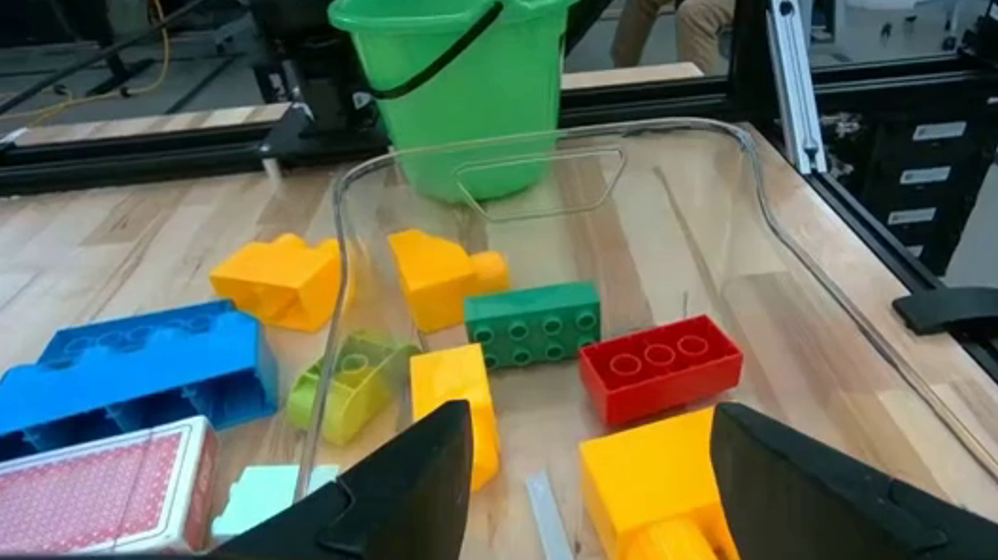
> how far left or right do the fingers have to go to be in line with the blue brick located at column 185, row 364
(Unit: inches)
left by 6.9 in
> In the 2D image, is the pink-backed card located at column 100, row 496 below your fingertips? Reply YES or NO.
YES
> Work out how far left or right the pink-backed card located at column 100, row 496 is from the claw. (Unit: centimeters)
left by 18.5 cm
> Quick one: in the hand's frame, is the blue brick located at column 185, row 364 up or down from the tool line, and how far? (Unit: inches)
down by 2.3 in
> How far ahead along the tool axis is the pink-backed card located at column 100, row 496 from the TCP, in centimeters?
10.4 cm
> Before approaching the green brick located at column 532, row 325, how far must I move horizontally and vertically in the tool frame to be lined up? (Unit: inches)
left by 0.6 in / down by 1.7 in
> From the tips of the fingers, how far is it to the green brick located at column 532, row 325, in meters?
0.178 m
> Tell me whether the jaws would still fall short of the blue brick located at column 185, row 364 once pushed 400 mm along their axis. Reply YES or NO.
NO
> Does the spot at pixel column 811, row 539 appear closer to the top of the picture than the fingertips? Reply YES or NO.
NO
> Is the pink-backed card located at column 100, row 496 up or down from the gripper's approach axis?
down
